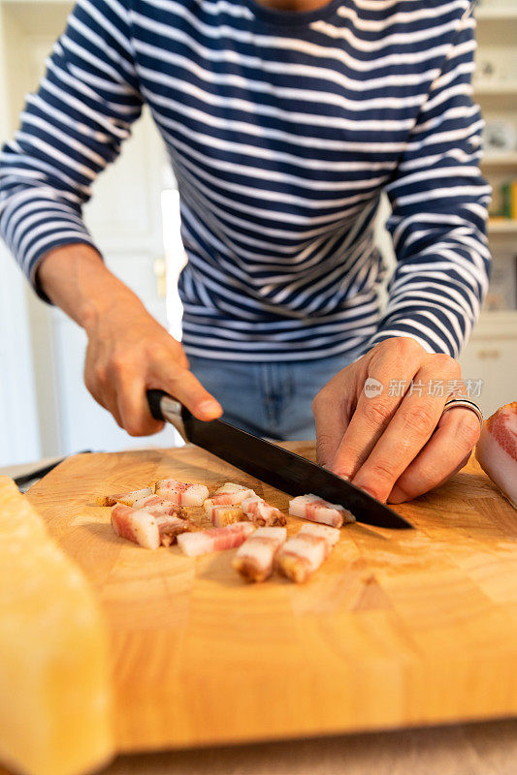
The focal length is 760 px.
- how far is the kitchen knife at [272, 462] from the spot at [124, 349] in real life
- 18.2 cm
- Which one's nearer, the spot at [252, 123] or the kitchen knife?
- the kitchen knife
- What's the depth of the spot at [176, 38] in this frame?
- 78.0 cm
- In three-dimensional space, how far apart are the spot at [171, 121] and the spot at [252, 123]?
- 8.7 cm
- Range to the spot at [171, 121]?
- 81.1 cm
- Checking: how far is the spot at [124, 349] from my camera right now?
- 71.9 cm
